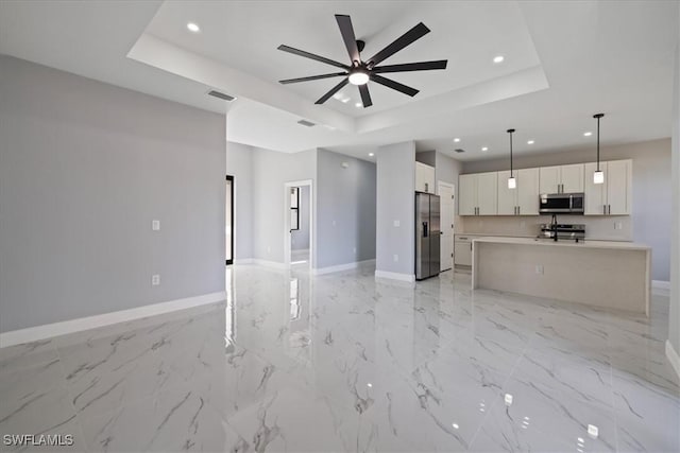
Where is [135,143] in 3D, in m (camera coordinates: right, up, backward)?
(-2.49, 1.01, -3.63)

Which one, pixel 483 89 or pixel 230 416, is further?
pixel 483 89

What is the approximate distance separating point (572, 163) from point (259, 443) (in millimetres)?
7686

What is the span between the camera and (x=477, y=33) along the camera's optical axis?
2.80m

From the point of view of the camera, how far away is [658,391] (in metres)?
2.14

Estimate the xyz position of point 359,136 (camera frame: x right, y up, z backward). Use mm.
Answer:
(361, 1657, -5480)

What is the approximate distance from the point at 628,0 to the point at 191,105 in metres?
4.47

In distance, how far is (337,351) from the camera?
9.10 ft

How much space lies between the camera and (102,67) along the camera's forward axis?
3.07 metres

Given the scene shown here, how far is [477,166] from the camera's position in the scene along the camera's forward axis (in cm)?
766

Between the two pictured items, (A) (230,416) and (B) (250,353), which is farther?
(B) (250,353)

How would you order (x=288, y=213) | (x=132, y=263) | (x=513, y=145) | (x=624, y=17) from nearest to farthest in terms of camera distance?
(x=624, y=17), (x=132, y=263), (x=513, y=145), (x=288, y=213)

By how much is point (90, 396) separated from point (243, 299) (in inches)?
100

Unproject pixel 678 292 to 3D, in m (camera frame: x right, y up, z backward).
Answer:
(2.71, -0.53, -2.39)

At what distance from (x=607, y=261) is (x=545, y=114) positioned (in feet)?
7.40

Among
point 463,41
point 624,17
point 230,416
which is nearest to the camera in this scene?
point 230,416

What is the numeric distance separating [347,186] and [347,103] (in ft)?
9.71

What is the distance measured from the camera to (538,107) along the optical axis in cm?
397

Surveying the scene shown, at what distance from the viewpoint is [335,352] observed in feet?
9.04

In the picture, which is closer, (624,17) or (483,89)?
(624,17)

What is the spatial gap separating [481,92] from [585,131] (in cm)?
267

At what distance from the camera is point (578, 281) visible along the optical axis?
4.43m

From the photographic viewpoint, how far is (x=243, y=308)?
13.6ft
